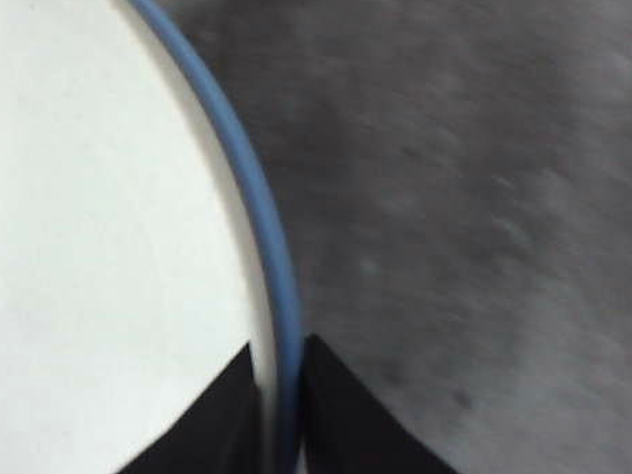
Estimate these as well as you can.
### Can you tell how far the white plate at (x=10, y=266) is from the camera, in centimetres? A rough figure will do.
Looks like 17cm.

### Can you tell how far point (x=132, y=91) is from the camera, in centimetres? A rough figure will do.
Looks like 14cm.

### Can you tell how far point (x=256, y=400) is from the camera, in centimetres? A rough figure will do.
Looks like 10cm.

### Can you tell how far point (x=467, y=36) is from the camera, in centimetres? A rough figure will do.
Looks like 22cm.

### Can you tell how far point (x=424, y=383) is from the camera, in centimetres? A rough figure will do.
Looks like 21cm.

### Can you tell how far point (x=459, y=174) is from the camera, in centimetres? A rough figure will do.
Looks like 22cm.

